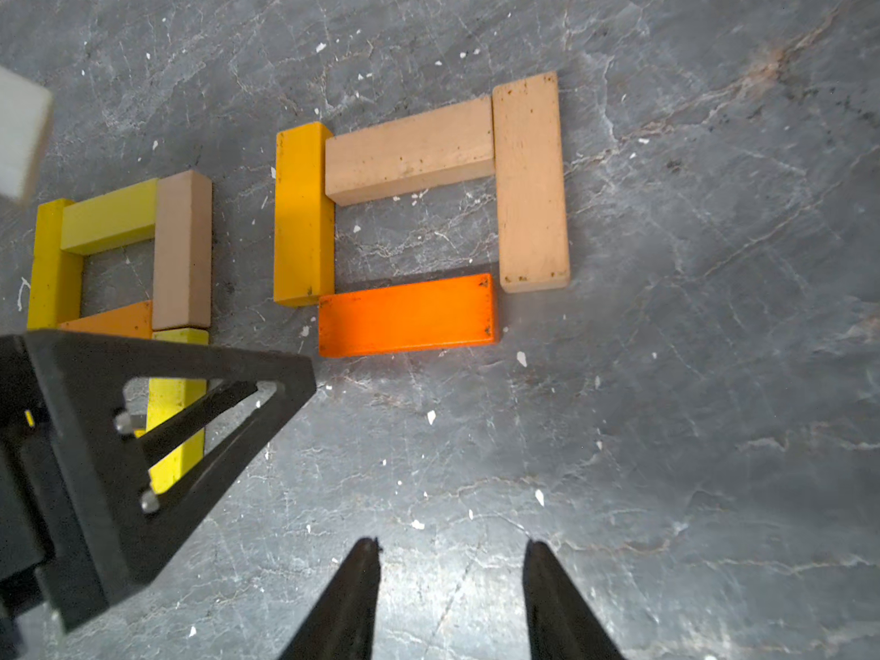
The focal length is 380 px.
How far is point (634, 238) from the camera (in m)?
0.167
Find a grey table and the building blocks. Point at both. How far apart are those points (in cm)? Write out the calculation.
Grey table: pixel (756, 411), depth ≈ 14.7 cm
Building blocks: pixel (408, 152), depth ≈ 18.8 cm
Gap in the image plane ≈ 17.9 cm
Depth gap = 18.8 - 14.7 = 4.1 cm
Total distance = sqrt(gap in the image plane^2 + depth gap^2) = sqrt(17.9^2 + 4.1^2) = 18.4 cm
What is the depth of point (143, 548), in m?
0.101
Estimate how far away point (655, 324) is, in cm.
16.1
